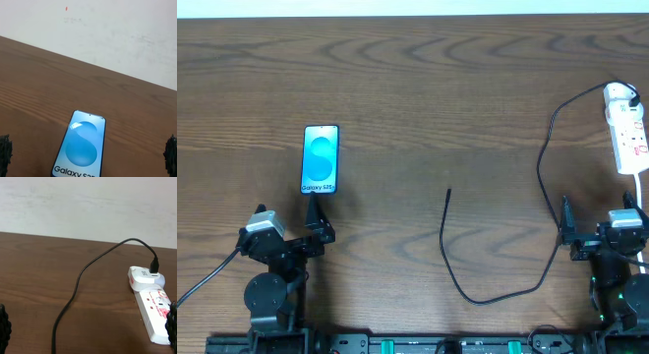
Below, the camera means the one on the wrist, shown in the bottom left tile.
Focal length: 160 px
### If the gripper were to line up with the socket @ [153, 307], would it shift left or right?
right

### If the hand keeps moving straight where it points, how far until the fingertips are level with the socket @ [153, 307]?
about 173 mm

